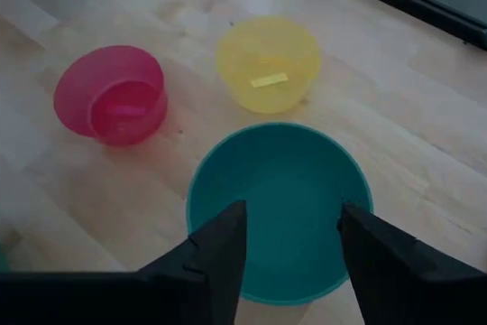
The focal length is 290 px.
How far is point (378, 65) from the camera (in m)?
0.39
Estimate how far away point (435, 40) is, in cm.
40.1
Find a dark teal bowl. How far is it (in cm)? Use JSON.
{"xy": [279, 203], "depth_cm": 30.3}
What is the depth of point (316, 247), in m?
0.27
